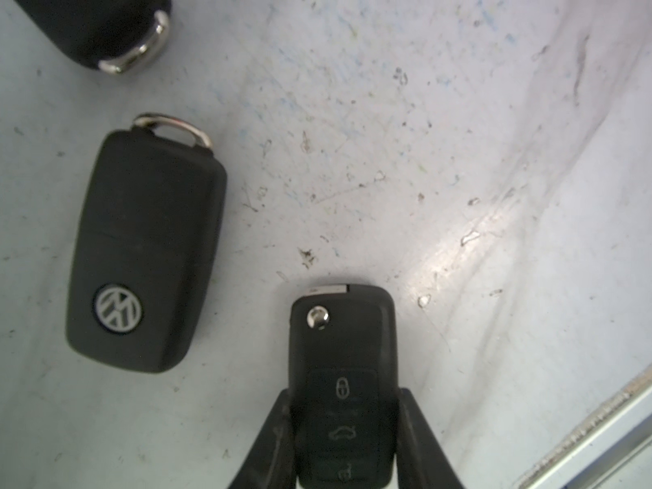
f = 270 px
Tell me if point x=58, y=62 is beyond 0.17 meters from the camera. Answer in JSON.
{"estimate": false}
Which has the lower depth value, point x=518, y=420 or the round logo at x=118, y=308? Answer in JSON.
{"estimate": "round logo at x=118, y=308"}
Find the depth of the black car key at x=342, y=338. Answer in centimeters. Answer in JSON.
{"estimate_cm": 7.8}
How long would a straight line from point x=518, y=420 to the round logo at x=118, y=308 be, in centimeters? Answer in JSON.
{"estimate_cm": 13.6}
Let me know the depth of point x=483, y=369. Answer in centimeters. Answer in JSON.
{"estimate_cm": 9.5}
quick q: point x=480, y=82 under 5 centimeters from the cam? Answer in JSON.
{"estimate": false}
